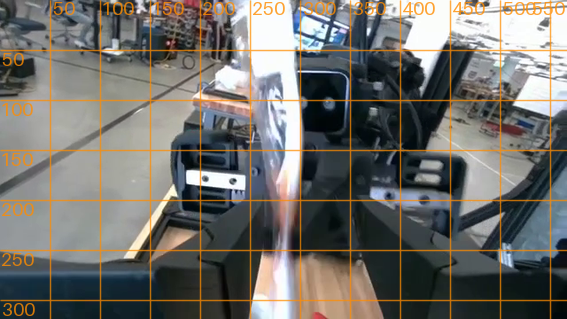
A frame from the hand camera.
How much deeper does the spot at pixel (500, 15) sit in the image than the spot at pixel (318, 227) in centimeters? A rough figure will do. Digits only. 441
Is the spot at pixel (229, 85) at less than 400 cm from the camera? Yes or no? yes
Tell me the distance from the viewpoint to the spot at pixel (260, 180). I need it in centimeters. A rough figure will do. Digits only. 18
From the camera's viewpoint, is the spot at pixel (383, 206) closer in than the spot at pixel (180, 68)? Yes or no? yes
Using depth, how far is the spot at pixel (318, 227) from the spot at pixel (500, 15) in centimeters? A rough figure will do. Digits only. 607
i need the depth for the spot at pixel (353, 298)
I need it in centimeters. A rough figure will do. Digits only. 55
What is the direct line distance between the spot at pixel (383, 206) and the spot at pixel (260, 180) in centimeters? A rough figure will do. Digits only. 10
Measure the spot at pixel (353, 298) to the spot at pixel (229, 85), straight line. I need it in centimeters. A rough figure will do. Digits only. 164
